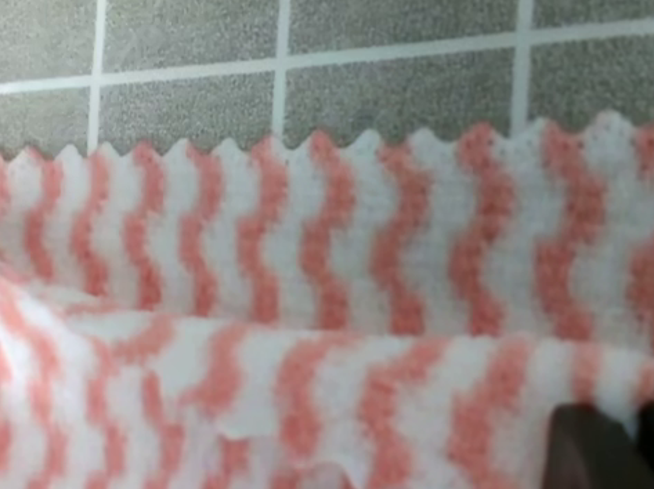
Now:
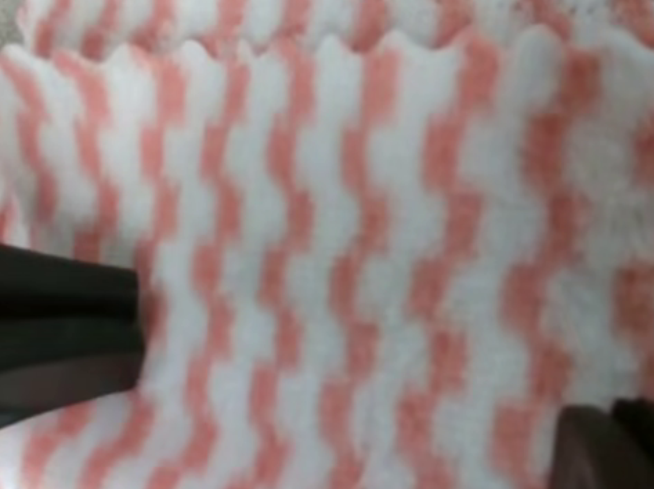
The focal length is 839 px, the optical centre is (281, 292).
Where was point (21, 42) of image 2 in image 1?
out of view
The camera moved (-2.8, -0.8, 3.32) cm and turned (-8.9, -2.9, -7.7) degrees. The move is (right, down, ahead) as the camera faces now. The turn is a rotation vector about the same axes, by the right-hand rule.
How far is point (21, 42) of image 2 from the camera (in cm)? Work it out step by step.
Same point in image 1: out of view, so can't triangulate
Depth by eye: about 18.4 cm
